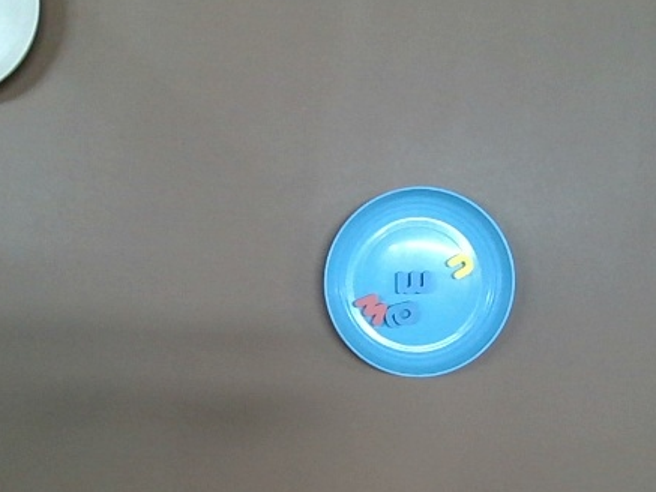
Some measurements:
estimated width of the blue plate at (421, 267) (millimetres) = 196
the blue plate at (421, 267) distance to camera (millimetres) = 617
